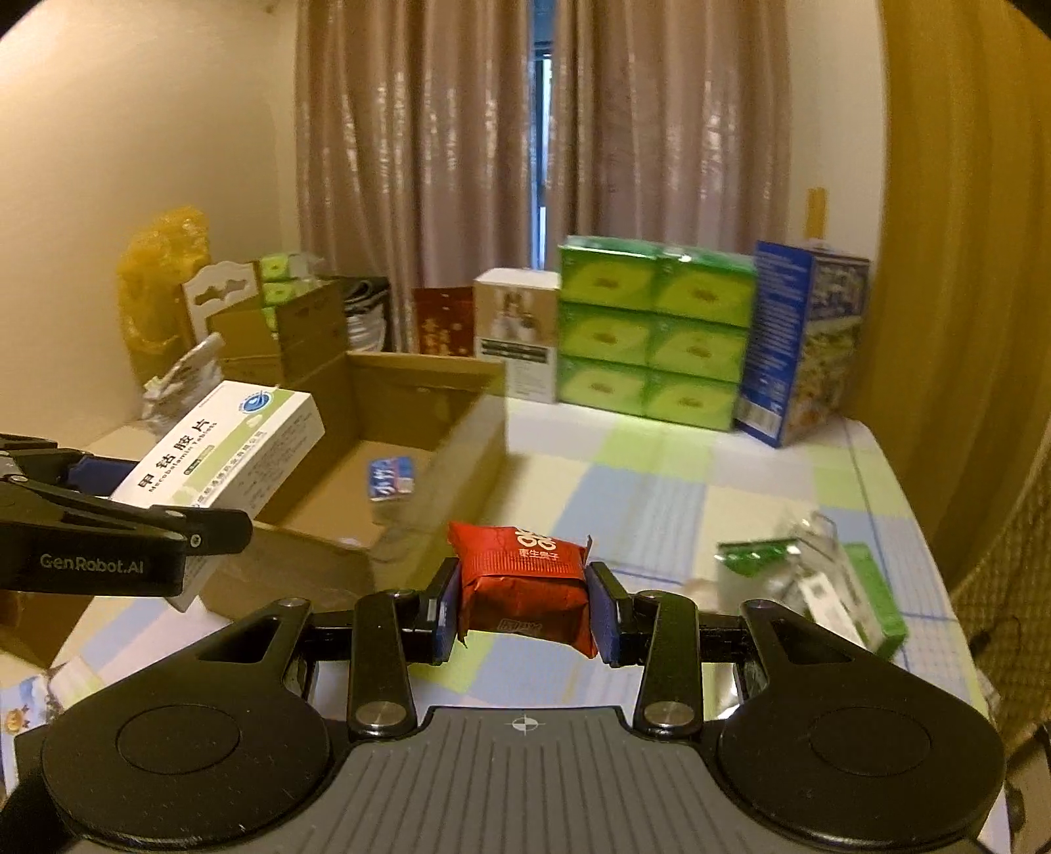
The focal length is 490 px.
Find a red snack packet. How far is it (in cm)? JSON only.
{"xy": [523, 579], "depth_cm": 12.3}
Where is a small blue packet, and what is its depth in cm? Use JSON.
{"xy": [393, 477], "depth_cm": 50.4}
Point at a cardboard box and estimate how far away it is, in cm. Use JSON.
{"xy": [421, 427], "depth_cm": 60.3}
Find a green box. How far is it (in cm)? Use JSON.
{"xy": [874, 592], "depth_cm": 31.5}
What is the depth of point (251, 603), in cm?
33.0
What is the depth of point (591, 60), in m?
1.139
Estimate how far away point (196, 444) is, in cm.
18.8
